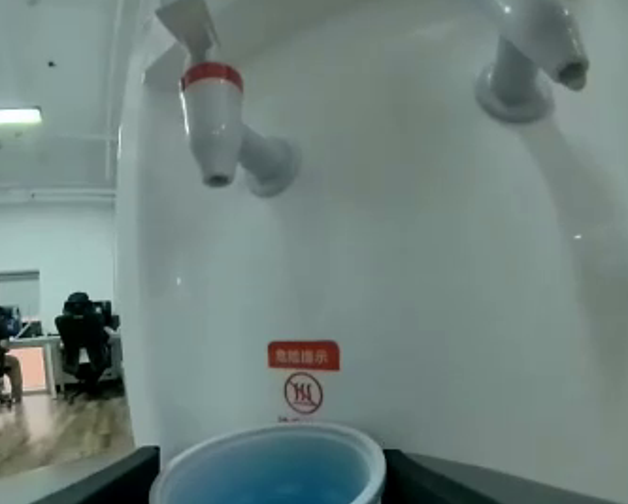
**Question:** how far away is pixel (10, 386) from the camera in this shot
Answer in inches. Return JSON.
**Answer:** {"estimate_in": 76.4}

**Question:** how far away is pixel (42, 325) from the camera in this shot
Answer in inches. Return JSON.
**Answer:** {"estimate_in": 105.3}

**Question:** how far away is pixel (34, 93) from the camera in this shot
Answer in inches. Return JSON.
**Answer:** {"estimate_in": 90.3}

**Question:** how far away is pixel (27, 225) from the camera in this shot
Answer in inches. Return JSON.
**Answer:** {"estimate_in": 113.1}

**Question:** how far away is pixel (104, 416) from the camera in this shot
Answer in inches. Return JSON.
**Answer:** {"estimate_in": 66.1}

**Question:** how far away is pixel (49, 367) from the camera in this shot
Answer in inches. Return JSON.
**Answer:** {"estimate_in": 90.1}

